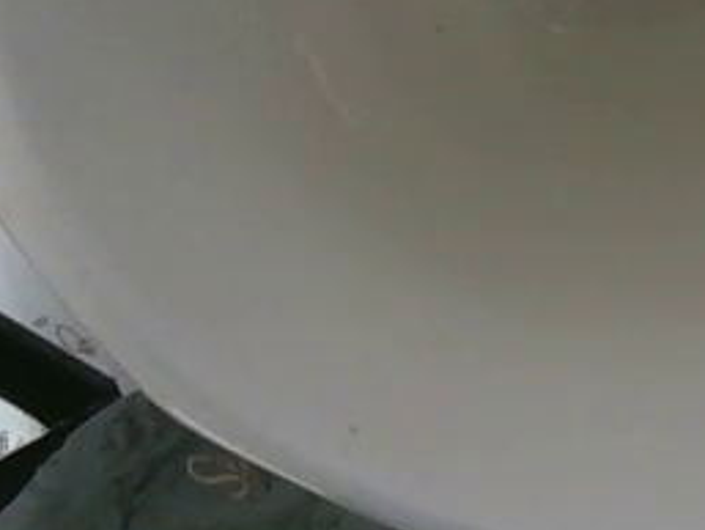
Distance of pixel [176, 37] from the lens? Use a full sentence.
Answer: Pixel [176, 37] lies at roughly 10.0 centimetres from the camera.
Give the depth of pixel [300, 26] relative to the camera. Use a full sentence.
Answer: The depth of pixel [300, 26] is 11.3 centimetres.
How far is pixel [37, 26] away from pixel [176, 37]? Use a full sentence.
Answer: From pixel [37, 26] to pixel [176, 37] it is 1.5 centimetres.
